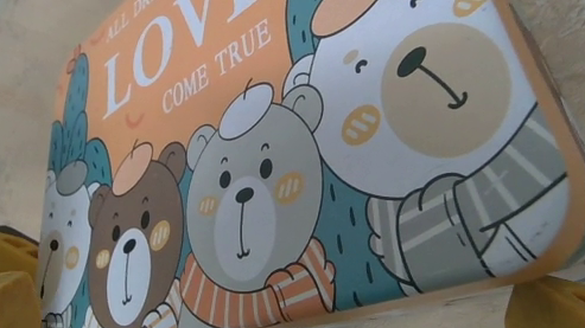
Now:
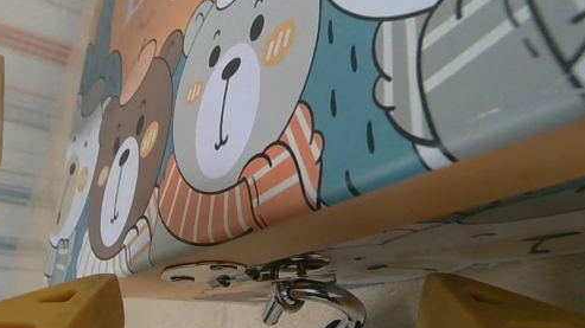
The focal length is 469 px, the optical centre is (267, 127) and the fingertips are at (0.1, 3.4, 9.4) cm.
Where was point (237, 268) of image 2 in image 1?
out of view
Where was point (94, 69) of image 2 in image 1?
[68, 149]
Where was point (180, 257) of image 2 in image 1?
out of view
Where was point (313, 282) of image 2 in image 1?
out of view
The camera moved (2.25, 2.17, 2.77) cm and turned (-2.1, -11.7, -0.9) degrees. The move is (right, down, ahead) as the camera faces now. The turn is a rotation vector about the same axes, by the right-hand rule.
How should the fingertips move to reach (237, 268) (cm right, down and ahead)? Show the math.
In image 1: out of view, so can't triangulate
Depth ≈ 8.3 cm
Right of the camera = (x - centre x) × depth / focal length = (237 - 267) × 8.3 / 469 = -0.5 cm
Down from the camera = (y - centre y) × depth / focal length = (268 - 127) × 8.3 / 469 = 2.5 cm
Offset = (right, down, depth) - fingertips = (-0.5, 2.5, 8.3) - (0.1, 3.4, 9.4) = (-0.6, -0.9, -1.1) cm
Would closing now pinch that exact spot? maybe
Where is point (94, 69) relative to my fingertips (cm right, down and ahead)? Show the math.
In image 1: (68, 149)
Lens distortion: small
With the camera's turn undone = (68, 149) rotated by (2.1, 11.7, 0.9) degrees = (173, 129)
Disparity in x = 173 - 94 = 79 px
Pixels from centre = 173 - 267 = -94 px
Depth = (focal length × move right - pixels from centre × move ahead) / disparity = (469 × 2.25 - (-94) × 2.77) / 79 = (1055.25 - (-260.38)) / 79 = 1315.63 / 79 = 16.7 cm
Right of the camera = (x - centre x) × depth / focal length = (94 - 267) × 16.7 / 469 = -6.2 cm
Down from the camera = (y - centre y) × depth / focal length = (69 - 127) × 16.7 / 469 = -2.1 cm
Offset = (right, down, depth) - fingertips = (-6.2, -2.1, 16.7) - (0.1, 3.4, 9.4) = (-6.3, -5.5, 7.3) cm
Would closing now pinch that exact spot? no
